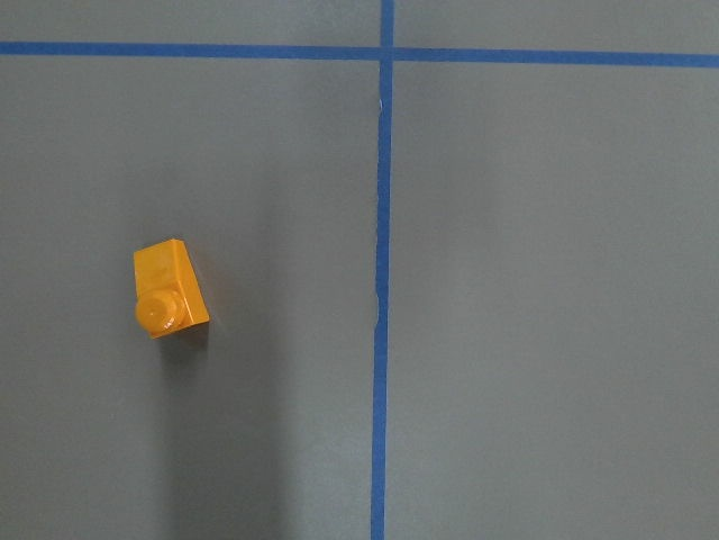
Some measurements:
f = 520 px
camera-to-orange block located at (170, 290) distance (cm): 34.9
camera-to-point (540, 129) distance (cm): 39.3
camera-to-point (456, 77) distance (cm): 39.3
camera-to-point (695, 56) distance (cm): 39.6
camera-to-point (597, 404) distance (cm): 38.9
